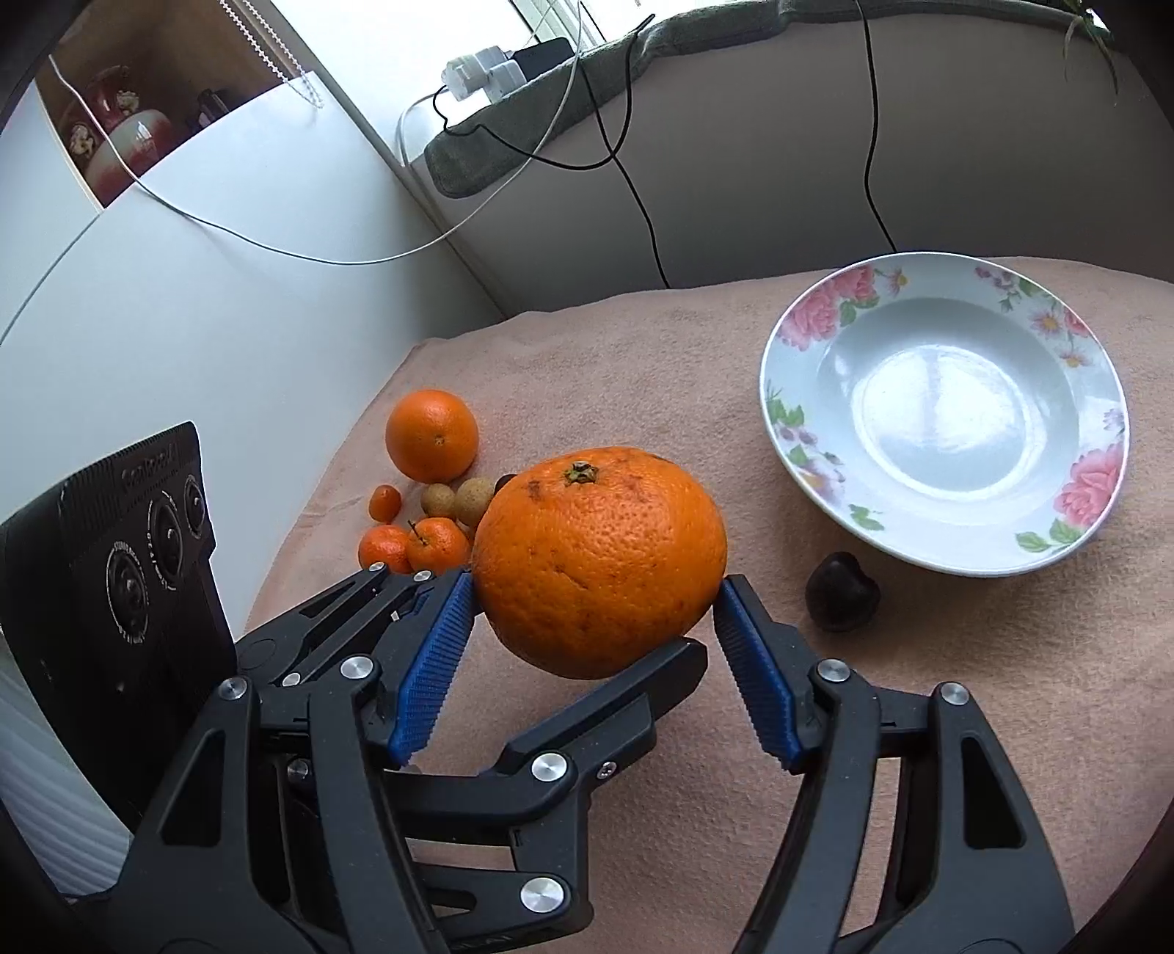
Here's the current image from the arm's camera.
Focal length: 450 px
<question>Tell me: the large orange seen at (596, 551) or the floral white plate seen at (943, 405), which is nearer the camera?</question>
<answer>The large orange</answer>
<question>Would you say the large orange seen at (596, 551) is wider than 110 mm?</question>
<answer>Nope</answer>
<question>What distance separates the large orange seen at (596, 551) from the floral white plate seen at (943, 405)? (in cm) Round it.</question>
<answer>18 cm</answer>
